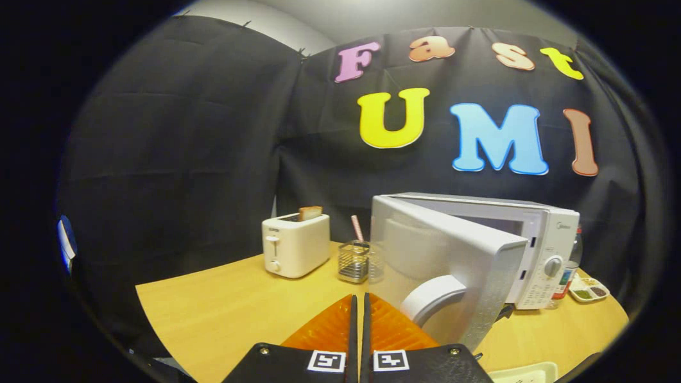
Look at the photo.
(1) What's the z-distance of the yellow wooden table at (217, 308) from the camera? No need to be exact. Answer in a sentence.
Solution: In this image, the depth of the yellow wooden table at (217, 308) is roughly 29 centimeters.
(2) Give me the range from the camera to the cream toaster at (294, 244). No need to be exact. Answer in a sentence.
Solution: Relative to the camera, the cream toaster at (294, 244) sits at a depth of 47 centimeters.
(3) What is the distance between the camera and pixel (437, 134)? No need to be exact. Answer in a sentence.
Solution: In this image, the depth of pixel (437, 134) is roughly 66 centimeters.
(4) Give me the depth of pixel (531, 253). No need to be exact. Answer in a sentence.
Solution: Looking through the camera, pixel (531, 253) is about 24 centimeters away.
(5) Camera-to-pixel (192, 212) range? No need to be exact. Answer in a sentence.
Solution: In this image, the depth of pixel (192, 212) is roughly 71 centimeters.
